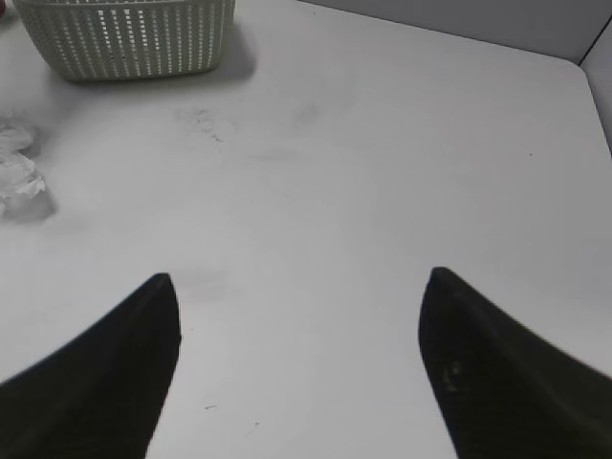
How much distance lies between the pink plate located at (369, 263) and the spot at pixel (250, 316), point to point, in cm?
not visible
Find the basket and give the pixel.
(124, 36)
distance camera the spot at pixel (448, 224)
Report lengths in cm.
approx. 42.4 centimeters
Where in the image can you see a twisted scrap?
(17, 172)
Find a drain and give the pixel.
not in frame
